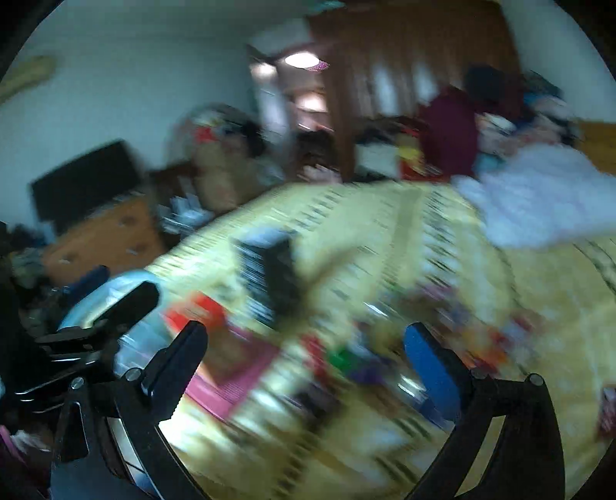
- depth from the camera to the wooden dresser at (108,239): 975 millimetres.
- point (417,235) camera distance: 672 millimetres.
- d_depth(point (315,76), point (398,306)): 1667 millimetres.
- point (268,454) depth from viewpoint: 225 millimetres.
